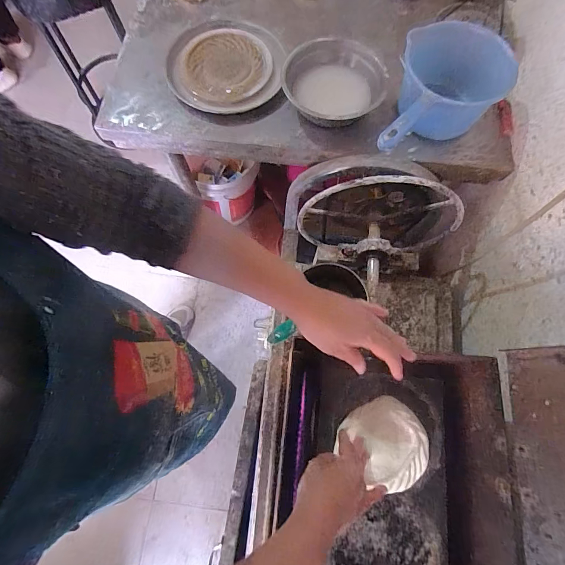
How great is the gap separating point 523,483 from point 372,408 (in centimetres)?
18.3

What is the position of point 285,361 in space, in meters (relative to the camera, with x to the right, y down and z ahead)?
(0.005, 0.151, 0.635)

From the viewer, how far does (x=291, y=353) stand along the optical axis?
63.4 centimetres

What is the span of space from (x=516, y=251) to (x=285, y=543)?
1.895ft

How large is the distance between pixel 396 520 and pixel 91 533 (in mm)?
1157

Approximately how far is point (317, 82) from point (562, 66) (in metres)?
0.409

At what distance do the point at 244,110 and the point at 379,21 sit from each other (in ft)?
1.226

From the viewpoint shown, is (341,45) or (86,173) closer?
(86,173)

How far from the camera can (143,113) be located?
63.9cm

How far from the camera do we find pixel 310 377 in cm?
62.2

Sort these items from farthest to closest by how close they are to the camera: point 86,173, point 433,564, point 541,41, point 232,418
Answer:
point 232,418
point 541,41
point 433,564
point 86,173

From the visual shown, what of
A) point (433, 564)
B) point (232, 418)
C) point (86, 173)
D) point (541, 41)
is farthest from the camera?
point (232, 418)

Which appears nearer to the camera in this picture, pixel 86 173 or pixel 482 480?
pixel 86 173

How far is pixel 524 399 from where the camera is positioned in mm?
401

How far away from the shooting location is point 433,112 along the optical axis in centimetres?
52.1

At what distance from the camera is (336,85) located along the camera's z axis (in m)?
0.657

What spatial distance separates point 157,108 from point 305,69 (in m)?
0.300

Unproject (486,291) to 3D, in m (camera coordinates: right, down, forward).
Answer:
(0.399, 0.018, 0.652)

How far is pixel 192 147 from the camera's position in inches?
25.58

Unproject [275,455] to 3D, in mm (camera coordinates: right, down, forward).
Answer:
(-13, 304, 585)

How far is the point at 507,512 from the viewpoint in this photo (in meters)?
0.398

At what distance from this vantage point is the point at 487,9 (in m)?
0.672

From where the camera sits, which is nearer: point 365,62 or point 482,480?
point 482,480
